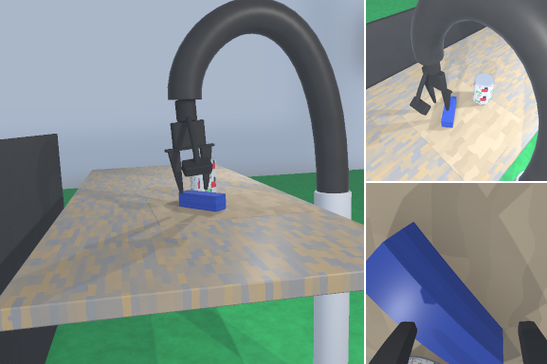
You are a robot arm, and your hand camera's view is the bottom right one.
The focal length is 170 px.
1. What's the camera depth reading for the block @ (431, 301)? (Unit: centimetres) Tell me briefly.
Looking through the camera, the block @ (431, 301) is about 9cm away.
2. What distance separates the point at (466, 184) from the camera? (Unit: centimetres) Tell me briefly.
The camera sees the point at (466, 184) at a depth of 9cm.
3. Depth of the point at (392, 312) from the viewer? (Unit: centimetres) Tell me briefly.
The distance from the camera to the point at (392, 312) is 10cm.
